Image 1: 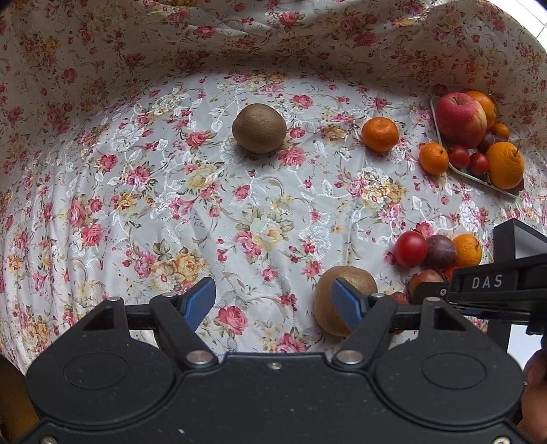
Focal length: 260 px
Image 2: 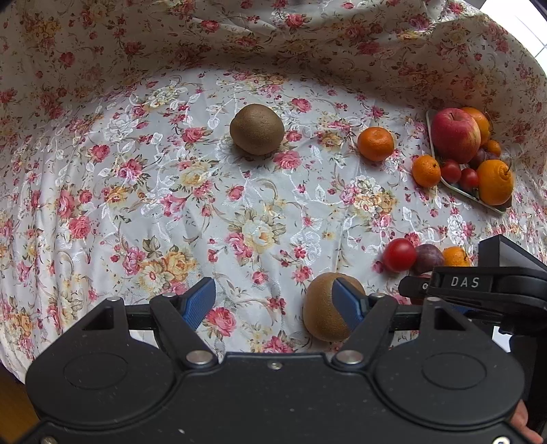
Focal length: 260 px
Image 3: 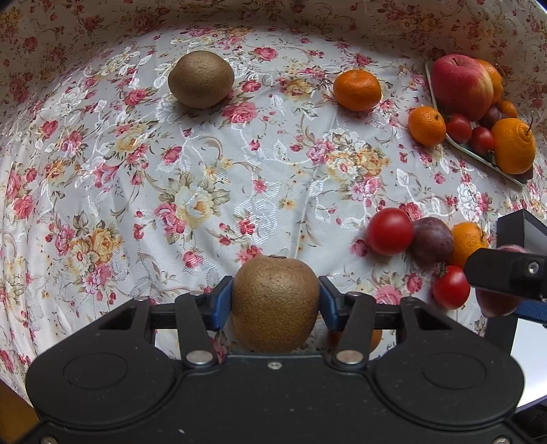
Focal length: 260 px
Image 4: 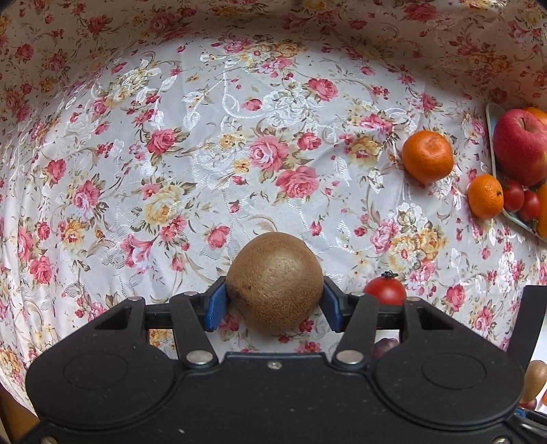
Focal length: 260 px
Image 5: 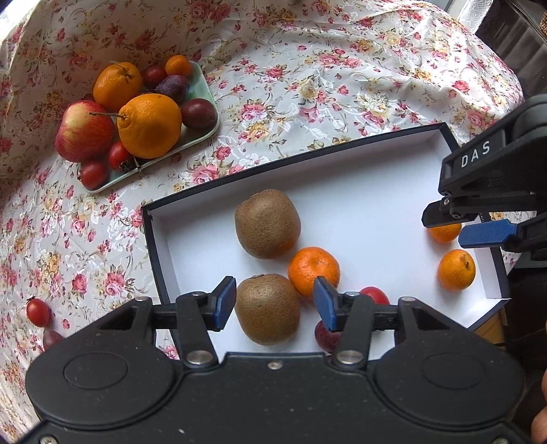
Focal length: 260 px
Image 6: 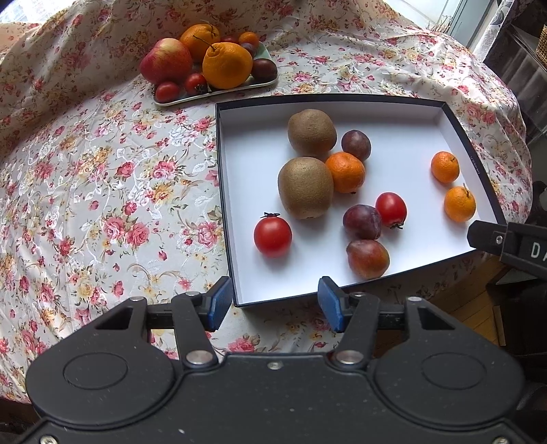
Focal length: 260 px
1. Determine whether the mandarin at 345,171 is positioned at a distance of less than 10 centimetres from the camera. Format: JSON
{"answer": false}
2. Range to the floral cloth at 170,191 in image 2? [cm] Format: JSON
{"answer_cm": 23.3}
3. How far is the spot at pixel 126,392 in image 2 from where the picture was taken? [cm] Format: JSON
{"answer_cm": 4.1}
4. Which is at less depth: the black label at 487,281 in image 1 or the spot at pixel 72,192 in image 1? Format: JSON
{"answer": "black label at 487,281 in image 1"}
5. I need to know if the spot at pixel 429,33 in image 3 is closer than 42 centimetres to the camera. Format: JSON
{"answer": true}
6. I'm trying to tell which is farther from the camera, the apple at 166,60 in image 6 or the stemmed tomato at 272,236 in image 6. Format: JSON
{"answer": "apple"}
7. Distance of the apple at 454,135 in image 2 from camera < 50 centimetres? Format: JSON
{"answer": true}
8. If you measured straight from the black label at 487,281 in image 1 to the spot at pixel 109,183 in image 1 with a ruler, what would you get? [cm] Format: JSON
{"answer_cm": 33.3}
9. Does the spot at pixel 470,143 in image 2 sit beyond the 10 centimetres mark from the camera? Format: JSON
{"answer": true}
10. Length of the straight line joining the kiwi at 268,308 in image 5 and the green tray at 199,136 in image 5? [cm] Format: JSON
{"answer_cm": 19.1}
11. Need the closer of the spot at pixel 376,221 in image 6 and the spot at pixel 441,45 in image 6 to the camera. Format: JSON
{"answer": "spot at pixel 376,221 in image 6"}
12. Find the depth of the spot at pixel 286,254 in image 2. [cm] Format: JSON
{"answer_cm": 23.1}
